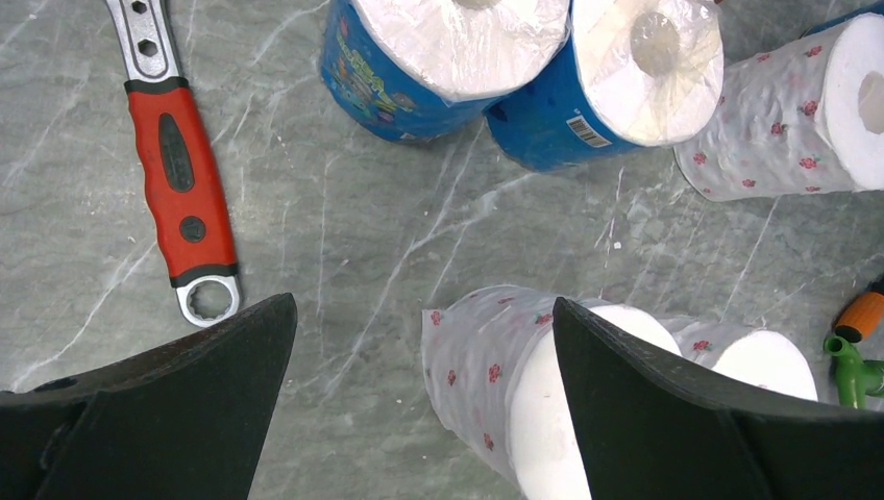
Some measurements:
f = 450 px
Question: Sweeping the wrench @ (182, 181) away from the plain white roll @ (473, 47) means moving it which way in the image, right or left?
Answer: left

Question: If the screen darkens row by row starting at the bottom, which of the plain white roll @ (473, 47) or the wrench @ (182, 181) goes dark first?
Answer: the wrench

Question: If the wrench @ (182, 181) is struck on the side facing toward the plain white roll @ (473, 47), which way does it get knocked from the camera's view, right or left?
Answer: left

